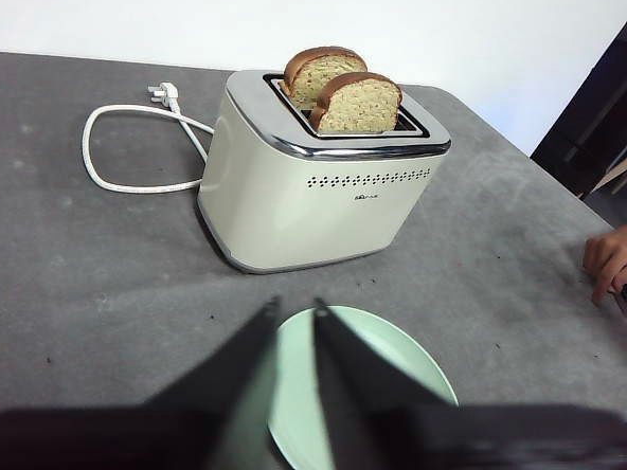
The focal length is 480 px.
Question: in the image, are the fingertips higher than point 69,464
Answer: Yes.

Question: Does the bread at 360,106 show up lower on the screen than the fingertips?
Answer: No.

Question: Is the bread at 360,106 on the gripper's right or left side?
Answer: Hmm, right.

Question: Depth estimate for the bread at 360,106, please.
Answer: I'd estimate 479 millimetres.

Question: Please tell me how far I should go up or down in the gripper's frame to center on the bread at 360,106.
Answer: 7 millimetres up relative to the gripper axis.

